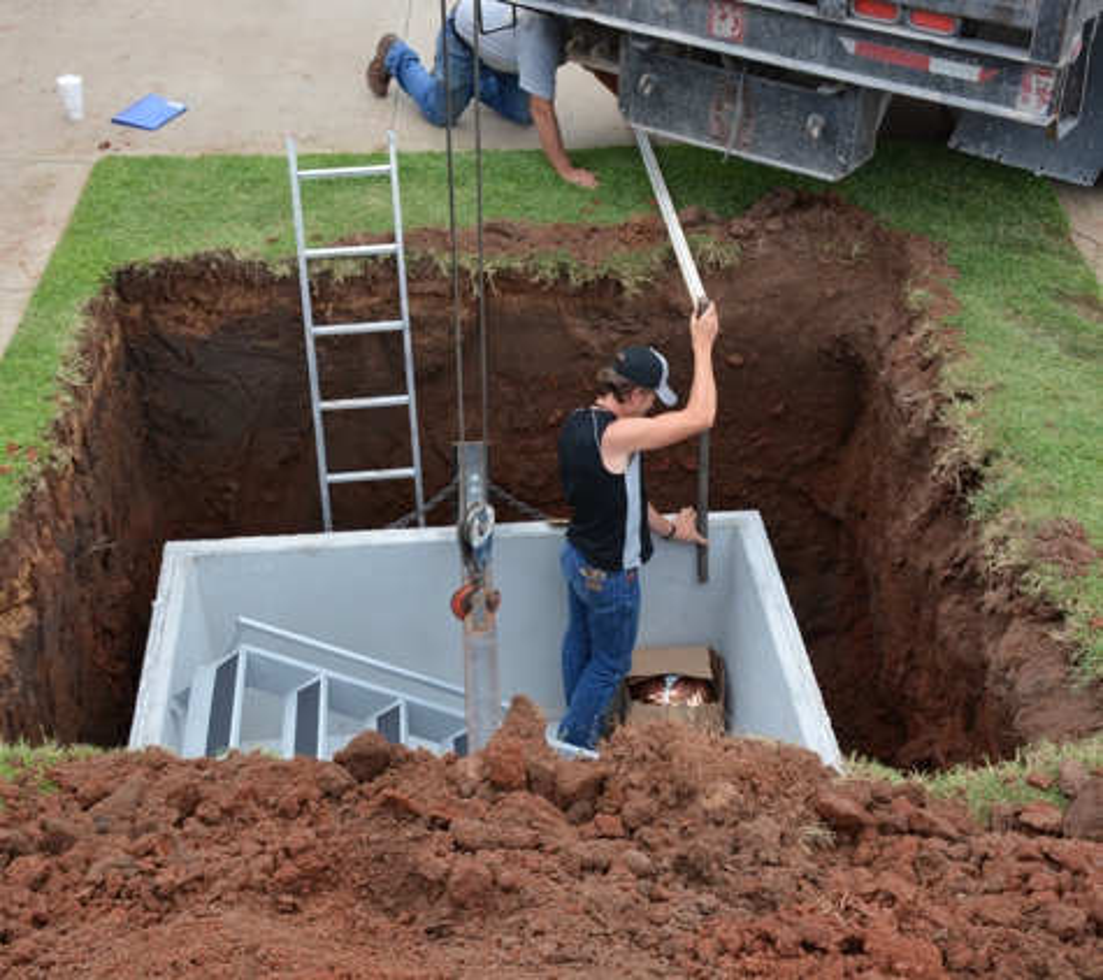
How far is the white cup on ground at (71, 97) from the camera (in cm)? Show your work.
Endpoints: (68, 73), (73, 120)
Physical size ≈ 31.0 cm
Apparent size = sqrt((73 - 68)^2 + (120 - 73)^2) = 47 px
Focal length ≈ 1300 px
Distance from the camera = focal length * physical size / apparent size = 1300 * 31.0 / 47 = 857.4 cm
